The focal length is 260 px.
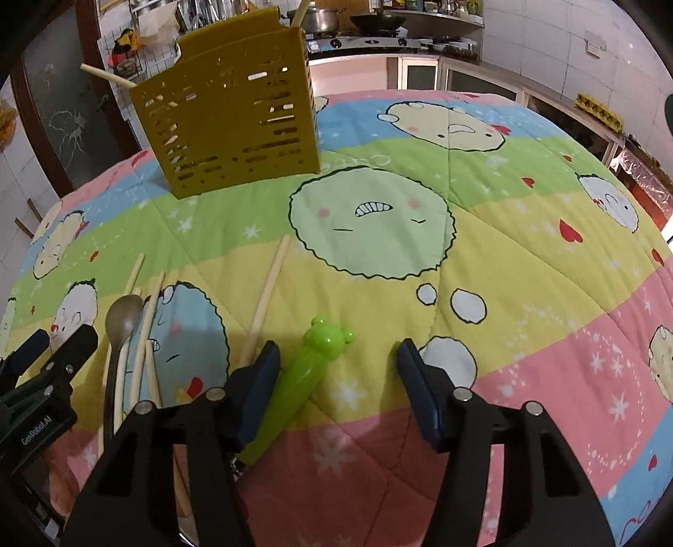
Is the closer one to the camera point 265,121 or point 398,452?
point 398,452

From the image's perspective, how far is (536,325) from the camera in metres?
0.114

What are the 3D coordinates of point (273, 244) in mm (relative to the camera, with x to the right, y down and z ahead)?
(-42, -21, 163)

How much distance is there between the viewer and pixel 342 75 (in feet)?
3.139

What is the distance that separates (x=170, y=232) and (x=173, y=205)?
0.043 meters

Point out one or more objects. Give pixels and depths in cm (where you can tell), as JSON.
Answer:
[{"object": "metal spoon", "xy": [122, 320], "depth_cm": 13.6}, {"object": "cartoon quilt", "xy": [526, 274], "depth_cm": 13.4}, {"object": "gold slotted utensil holder", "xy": [227, 126], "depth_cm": 17.2}, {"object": "green bear-headed utensil", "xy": [311, 362], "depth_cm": 11.2}, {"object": "stove shelf", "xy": [370, 42]}]

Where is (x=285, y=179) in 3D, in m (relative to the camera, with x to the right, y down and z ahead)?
(-0.044, -0.082, 0.206)

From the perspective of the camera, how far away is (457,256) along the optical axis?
0.148 m

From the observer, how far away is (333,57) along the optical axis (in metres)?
0.813

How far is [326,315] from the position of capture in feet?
0.439

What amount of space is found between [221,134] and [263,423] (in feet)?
0.686

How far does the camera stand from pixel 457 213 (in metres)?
0.169

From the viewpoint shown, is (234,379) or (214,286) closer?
(234,379)

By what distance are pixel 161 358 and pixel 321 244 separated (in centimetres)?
12.3

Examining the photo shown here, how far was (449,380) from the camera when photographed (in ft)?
0.277

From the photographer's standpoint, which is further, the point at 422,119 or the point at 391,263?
the point at 422,119

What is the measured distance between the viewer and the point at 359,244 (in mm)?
158

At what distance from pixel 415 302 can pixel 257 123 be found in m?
0.177
